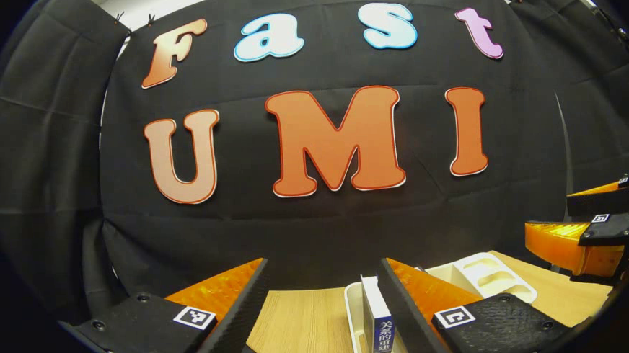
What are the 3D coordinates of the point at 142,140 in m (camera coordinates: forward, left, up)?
(0.643, 0.612, 0.129)

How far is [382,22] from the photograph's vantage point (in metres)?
0.551

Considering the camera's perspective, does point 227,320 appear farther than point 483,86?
No

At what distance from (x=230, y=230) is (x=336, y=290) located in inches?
15.76

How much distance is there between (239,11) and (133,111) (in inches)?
22.35

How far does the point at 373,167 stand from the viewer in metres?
0.606

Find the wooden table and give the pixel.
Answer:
[307,333]

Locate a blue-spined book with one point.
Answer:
(379, 333)

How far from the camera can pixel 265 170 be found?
630 mm

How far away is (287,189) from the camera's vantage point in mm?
623

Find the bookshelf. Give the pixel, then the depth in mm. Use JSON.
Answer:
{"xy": [483, 274], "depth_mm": 355}

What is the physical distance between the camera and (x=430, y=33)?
1.794ft

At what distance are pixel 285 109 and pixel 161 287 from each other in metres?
0.954

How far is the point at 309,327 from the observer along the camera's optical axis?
0.487 meters

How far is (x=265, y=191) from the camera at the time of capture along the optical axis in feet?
2.096

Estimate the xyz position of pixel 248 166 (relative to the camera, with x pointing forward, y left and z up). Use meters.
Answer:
(0.631, 0.186, 0.029)

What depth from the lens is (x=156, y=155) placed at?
25.35 inches

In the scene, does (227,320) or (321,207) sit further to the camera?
(321,207)

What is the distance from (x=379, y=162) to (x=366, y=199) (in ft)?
0.406
